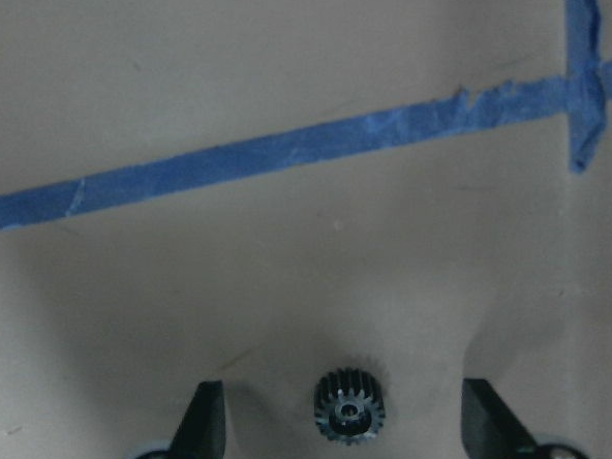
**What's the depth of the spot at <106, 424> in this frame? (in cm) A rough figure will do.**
16 cm

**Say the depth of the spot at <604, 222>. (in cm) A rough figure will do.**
13 cm

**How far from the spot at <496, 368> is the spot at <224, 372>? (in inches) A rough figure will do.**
3 in

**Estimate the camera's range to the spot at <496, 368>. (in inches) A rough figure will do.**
6 in

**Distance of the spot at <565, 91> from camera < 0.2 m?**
yes

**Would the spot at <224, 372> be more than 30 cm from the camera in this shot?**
no

